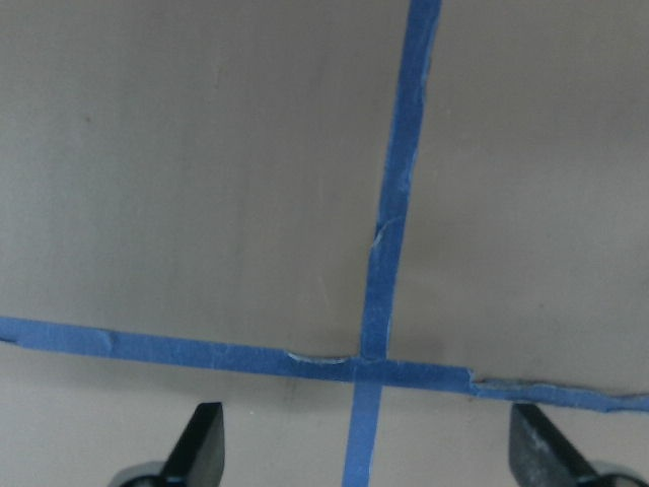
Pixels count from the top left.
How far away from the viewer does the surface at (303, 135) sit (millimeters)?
~156 millimeters

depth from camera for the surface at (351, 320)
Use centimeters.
~16.7 centimeters

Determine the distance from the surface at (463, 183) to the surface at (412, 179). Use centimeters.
~1.8 centimeters

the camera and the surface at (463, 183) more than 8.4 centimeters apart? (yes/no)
Yes

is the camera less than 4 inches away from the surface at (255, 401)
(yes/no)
No

